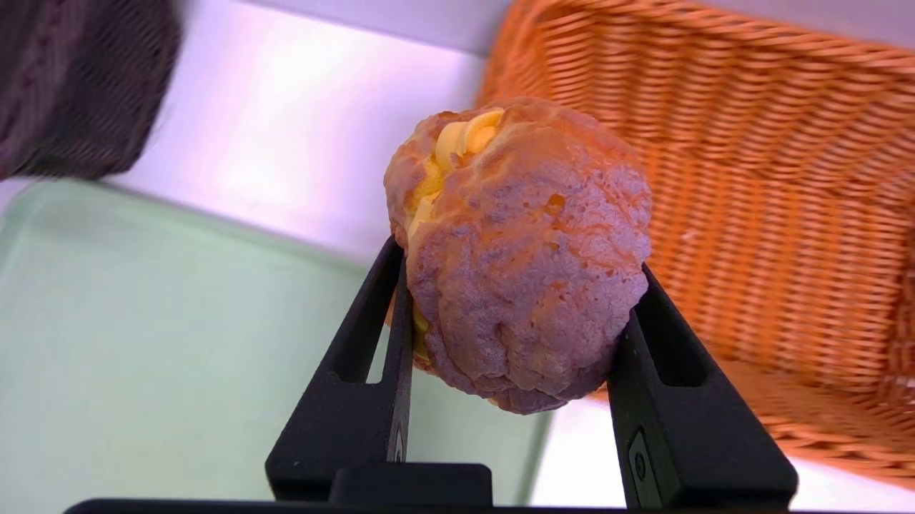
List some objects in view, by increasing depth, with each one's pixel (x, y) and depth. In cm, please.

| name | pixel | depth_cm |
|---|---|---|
| dark brown woven basket | [83, 83] | 27.3 |
| orange wicker basket | [779, 159] | 27.8 |
| light green tray | [149, 348] | 30.1 |

